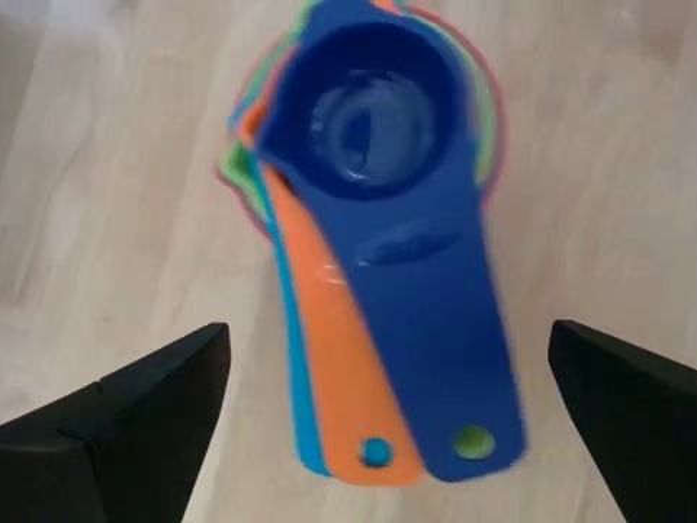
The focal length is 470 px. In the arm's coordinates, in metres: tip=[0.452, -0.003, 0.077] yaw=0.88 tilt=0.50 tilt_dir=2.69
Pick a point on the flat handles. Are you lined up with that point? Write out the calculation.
Flat handles: pixel (391, 365)
Going straight down, the gripper lands at: (396, 346)
Offset right in the image: about -0.001 m
Offset up in the image: about -0.005 m
Image right, in the arm's axes = (cos(yaw), sin(yaw)) = (cos(0.88), sin(0.88)) = (0.637, 0.771)
Image up, in the arm's axes = (-sin(yaw), cos(yaw)) = (-0.771, 0.637)
Move = offset right * image right + offset up * image up = -0.001 * (0.637, 0.771) + (-0.005) * (-0.771, 0.637) = (0.003, -0.004) m
Goal = tip + move = (0.452, -0.003) + (0.003, -0.004) = (0.455, -0.007) m
Length of the move = sqrt(0.003^2 + (-0.004)^2) = 0.005 m
Lined up (within 0.02 m)? 0.005 < 0.02, so yes
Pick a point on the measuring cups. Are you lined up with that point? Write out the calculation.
Measuring cups: pixel (369, 131)
Going straight down, the gripper lands at: (396, 346)
Offset right in the image: about -0.006 m
Offset up in the image: about 0.059 m
Image right, in the arm's axes = (cos(yaw), sin(yaw)) = (cos(0.88), sin(0.88)) = (0.637, 0.771)
Image up, in the arm's axes = (-sin(yaw), cos(yaw)) = (-0.771, 0.637)
Move = offset right * image right + offset up * image up = -0.006 * (0.637, 0.771) + 0.059 * (-0.771, 0.637) = (-0.049, 0.033) m
Goal = tip + move = (0.452, -0.003) + (-0.049, 0.033) = (0.403, 0.030) m
Length of the move = sqrt((-0.049)^2 + 0.033^2) = 0.059 m
Lined up (within 0.02 m)? 0.059 >= 0.02, so no
